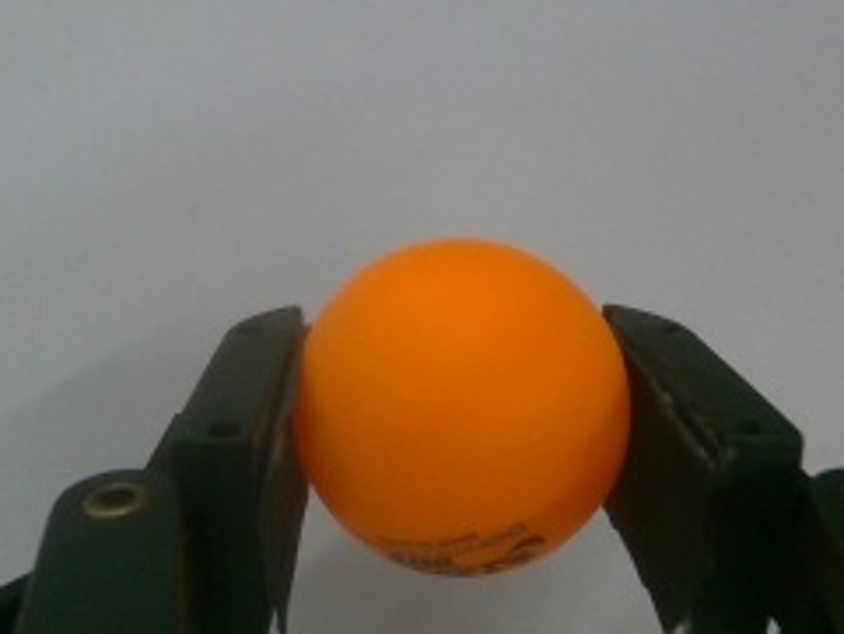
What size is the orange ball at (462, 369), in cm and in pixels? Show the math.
True span ≈ 3.1 cm
Edge pixels: (462, 239), (462, 572)
Span in pixels = 572 - 239 = 333 px
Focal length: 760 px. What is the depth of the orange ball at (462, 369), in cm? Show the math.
Distance from the camera = focal length · true span / span in pixels = 760 · 3.1 / 333 = 7.1 cm
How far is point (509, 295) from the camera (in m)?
0.069
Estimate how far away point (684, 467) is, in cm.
7.0
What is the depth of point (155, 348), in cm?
15.8
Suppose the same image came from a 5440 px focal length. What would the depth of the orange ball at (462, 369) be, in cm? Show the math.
Distance from the camera = focal length · true span / span in pixels = 5440 · 3.1 / 333 = 50.6 cm
